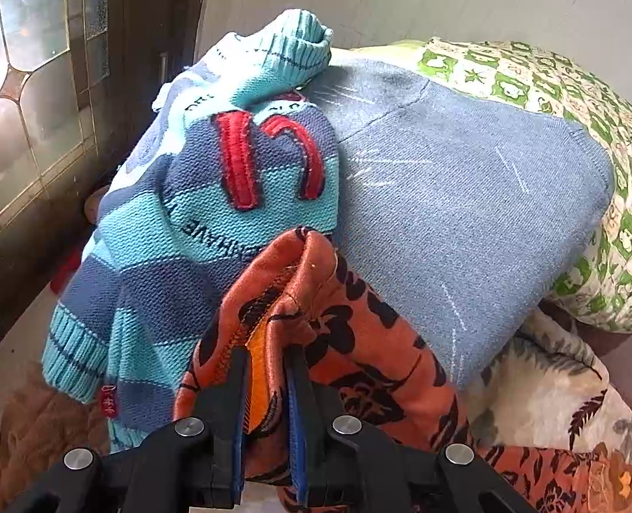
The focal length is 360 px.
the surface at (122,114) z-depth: 637 millimeters.
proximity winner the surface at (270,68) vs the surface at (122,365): The surface at (122,365).
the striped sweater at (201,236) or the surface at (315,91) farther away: The surface at (315,91).
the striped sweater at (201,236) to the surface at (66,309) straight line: 91 millimeters.
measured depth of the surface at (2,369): 512 millimeters.
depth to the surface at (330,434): 77 millimeters.
